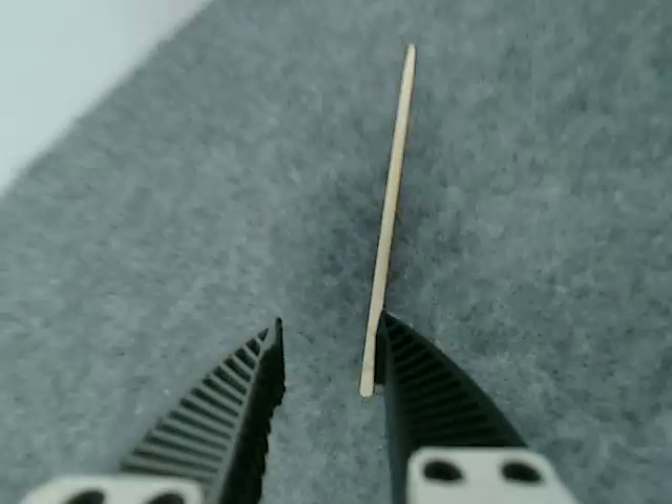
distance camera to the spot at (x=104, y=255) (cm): 26.1
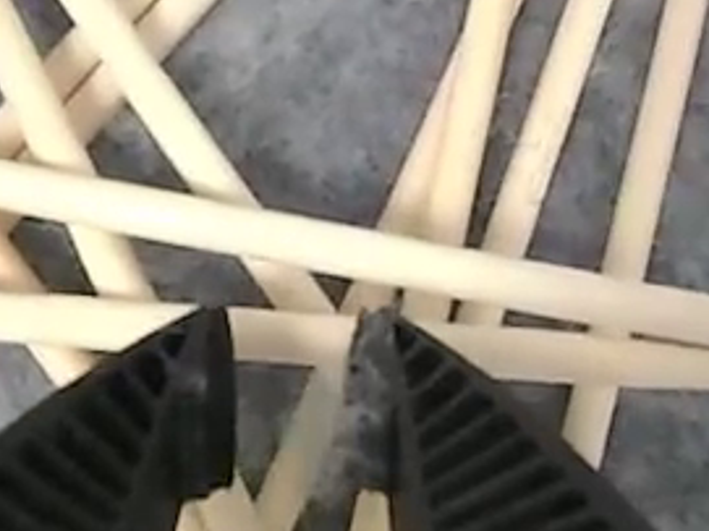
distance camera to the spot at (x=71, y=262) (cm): 15.2
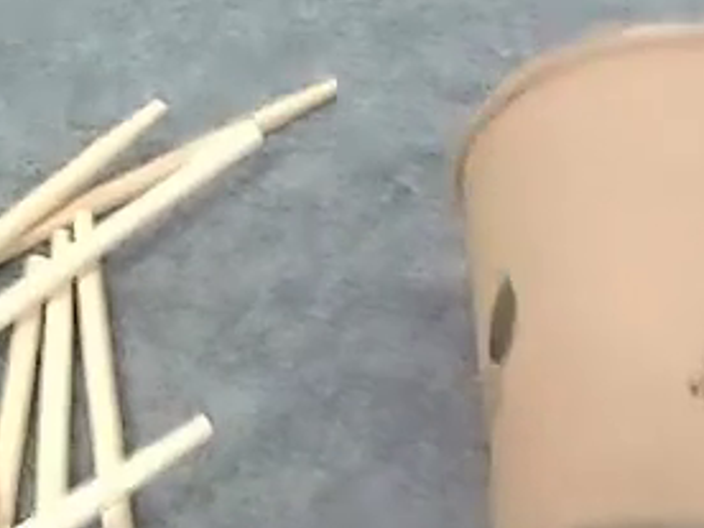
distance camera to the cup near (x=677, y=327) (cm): 17.0
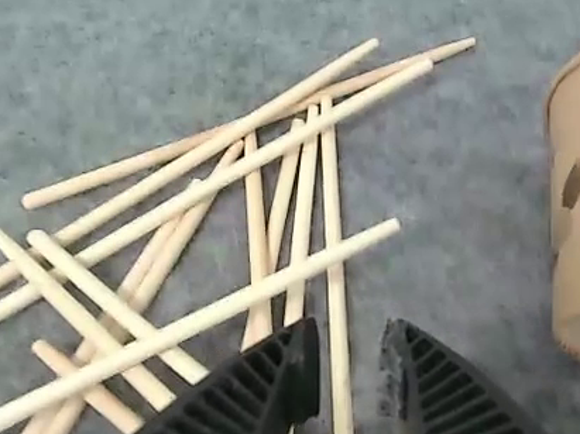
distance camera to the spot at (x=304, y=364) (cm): 12.0
